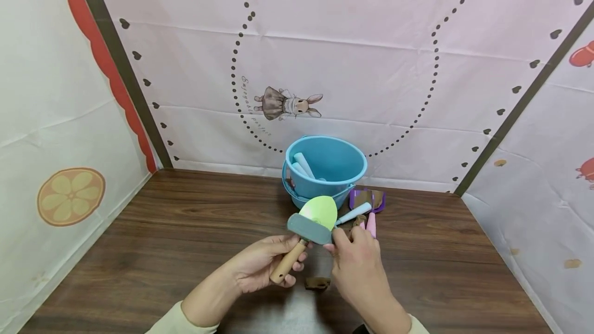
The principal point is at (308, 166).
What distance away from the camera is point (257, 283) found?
358mm

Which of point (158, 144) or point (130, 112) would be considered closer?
point (130, 112)

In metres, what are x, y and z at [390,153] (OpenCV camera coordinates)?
(0.245, -0.045, 0.679)

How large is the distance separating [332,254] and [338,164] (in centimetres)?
31.7

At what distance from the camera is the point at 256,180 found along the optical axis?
71.2 cm

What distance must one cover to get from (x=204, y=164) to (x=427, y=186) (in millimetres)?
728

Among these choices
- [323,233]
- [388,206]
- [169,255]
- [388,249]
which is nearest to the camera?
[323,233]

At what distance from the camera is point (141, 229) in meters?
0.548

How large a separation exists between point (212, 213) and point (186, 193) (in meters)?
0.118

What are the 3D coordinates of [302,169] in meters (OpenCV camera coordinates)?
(-0.018, 0.007, 0.598)

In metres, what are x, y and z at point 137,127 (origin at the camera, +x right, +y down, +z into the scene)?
(-0.439, -0.115, 0.581)

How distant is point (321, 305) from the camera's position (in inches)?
18.04

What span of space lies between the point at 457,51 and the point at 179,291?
2.674 ft

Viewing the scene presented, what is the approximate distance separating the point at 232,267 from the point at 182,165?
50.2cm

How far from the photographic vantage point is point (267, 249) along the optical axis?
366mm

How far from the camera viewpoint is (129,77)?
51.9cm

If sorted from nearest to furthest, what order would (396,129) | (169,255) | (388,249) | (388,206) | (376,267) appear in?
(376,267), (169,255), (388,249), (396,129), (388,206)

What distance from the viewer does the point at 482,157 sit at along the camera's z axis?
2.129 ft

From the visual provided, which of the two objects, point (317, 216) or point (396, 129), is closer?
point (317, 216)

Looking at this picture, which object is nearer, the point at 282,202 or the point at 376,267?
the point at 376,267

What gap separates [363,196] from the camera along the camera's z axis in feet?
2.212

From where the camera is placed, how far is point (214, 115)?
0.587 metres

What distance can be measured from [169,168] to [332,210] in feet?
1.898
